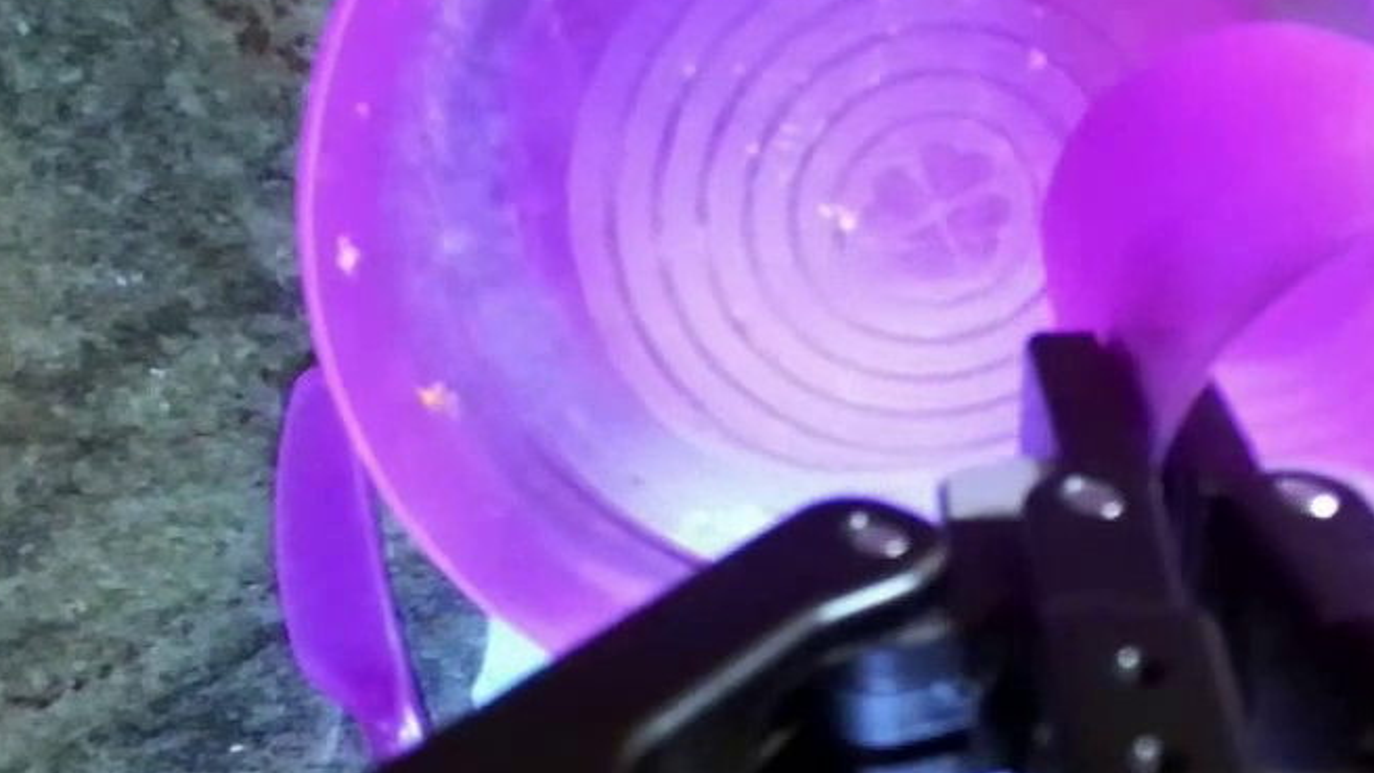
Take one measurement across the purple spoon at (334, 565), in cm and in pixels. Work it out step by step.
Physical size ≈ 2.2 cm
Opposite edges: (277, 579), (383, 554)
Size in the image = √((383 − 277)² + (579 − 554)²) = 109 px
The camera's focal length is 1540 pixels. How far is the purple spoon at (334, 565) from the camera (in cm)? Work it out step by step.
Depth = focal length × physical size ÷ size in the image = 1540 × 2.2 ÷ 109 = 31.1 cm
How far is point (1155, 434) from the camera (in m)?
0.14
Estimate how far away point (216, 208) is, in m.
0.28
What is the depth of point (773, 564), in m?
0.12
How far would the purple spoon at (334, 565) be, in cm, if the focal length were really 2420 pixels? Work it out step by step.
Depth = focal length × physical size ÷ size in the image = 2420 × 2.2 ÷ 109 = 48.8 cm
